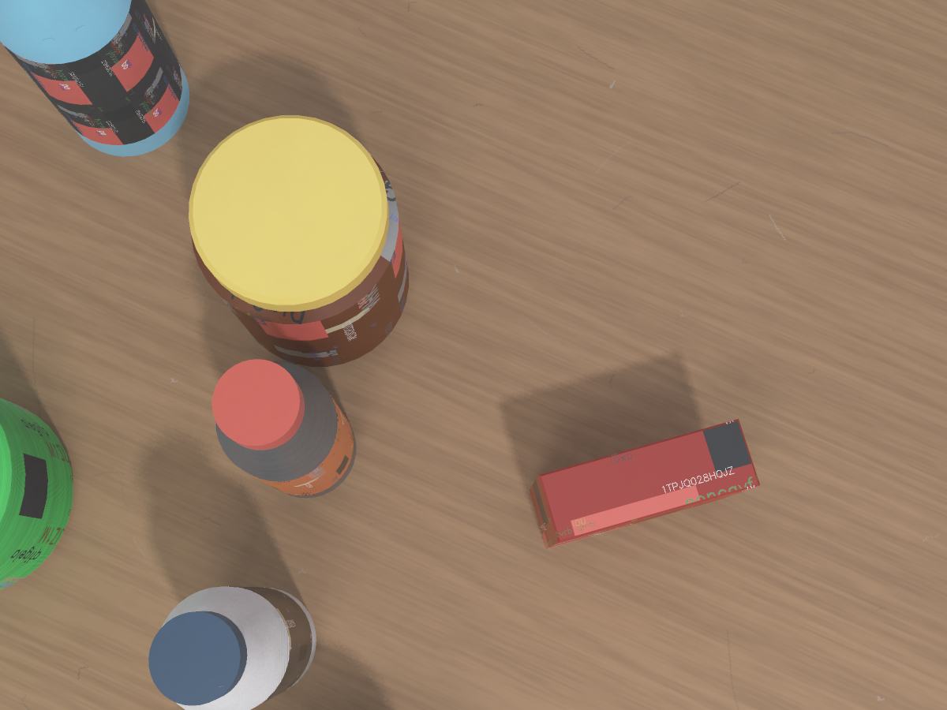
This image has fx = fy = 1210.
Input: What is the depth value of the point at (251, 425)? In mm, please. Just the number.
Output: 411
Input: What is the depth value of the box located at (642, 483)? In mm, please. Just the number.
Output: 474
Input: What is the depth value of the bottle located at (232, 648)? In mm, please. Just the number.
Output: 396
Input: What is the depth value of the point at (339, 138)? In mm, please. Just the number.
Output: 455
Input: What is the depth value of the jar located at (301, 239)? In mm, please. Just the number.
Output: 447
Input: What is the depth value of the point at (343, 341)? In mm, please. Just the number.
Output: 508
